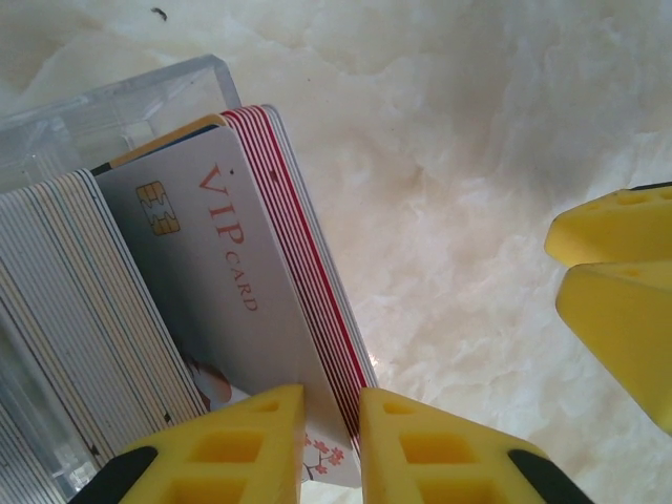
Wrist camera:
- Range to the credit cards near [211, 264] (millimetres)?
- 82 millimetres or so.
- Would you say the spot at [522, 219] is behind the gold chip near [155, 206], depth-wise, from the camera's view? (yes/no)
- yes
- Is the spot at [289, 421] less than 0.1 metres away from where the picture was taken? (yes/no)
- yes
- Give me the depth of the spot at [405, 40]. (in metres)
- That's 0.169 metres.
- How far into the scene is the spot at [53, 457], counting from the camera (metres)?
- Somewhere near 0.077 metres.
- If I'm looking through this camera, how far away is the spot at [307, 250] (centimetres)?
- Depth: 8.0 centimetres.
